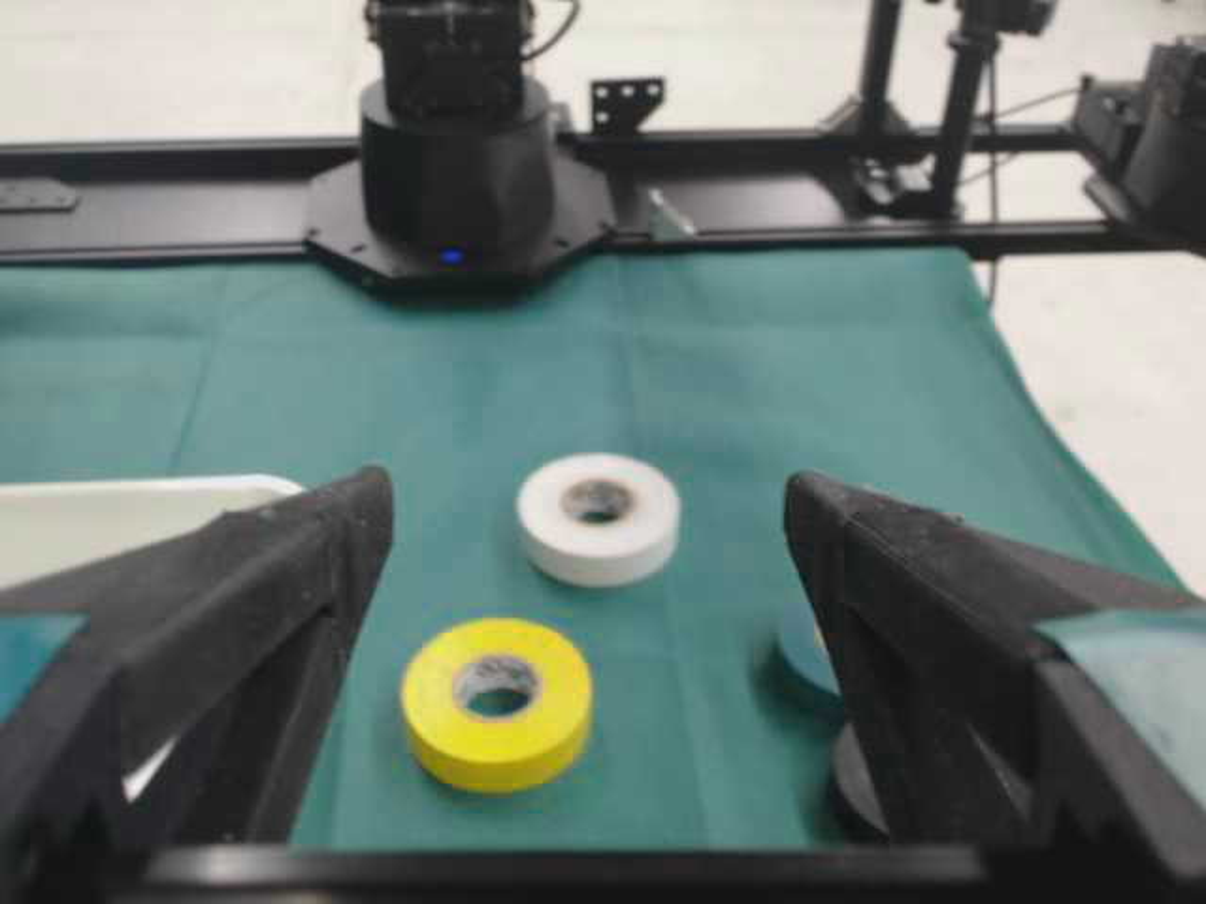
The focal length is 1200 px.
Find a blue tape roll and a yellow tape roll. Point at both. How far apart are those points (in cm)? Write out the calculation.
Blue tape roll: at (801, 648), depth: about 50.0 cm
Yellow tape roll: at (517, 667), depth: about 49.1 cm
Gap across the image: about 11.8 cm
Depth gap = 50.0 - 49.1 = 0.9 cm
Straight-line distance = sqrt(gap across the image^2 + depth gap^2) = sqrt(11.8^2 + 0.9^2) = 11.8 cm
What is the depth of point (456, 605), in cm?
54.2
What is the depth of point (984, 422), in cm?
66.8
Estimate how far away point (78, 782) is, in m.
0.091
